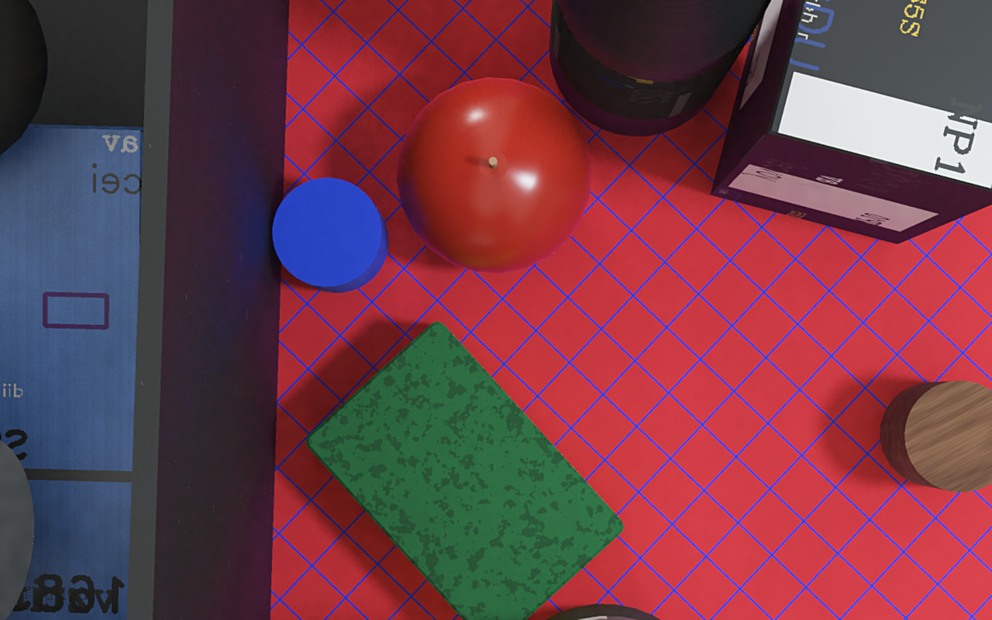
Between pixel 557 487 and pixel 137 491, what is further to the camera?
pixel 557 487

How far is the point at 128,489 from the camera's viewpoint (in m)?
0.600

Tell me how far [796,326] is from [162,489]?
27.9 cm

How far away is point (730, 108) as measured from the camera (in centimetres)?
67.5

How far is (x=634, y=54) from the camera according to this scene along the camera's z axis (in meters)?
0.534

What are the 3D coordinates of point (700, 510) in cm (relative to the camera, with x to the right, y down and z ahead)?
(6.8, 6.7, 66.9)

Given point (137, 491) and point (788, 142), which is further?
point (788, 142)

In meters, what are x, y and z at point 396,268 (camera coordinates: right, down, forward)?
(-0.034, -0.014, 0.674)

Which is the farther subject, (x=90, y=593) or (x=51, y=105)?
(x=51, y=105)

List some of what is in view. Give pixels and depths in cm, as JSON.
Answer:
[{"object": "cylinder", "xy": [330, 235], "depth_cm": 63.8}]

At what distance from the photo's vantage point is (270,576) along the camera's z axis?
667 mm

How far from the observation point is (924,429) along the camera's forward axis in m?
0.626

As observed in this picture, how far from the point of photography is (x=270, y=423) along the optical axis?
657 millimetres

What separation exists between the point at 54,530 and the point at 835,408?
0.846ft

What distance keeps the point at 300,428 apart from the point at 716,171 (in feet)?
0.539

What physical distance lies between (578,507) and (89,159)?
7.37 inches

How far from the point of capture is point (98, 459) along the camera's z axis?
599 millimetres

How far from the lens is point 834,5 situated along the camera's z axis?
0.519 metres
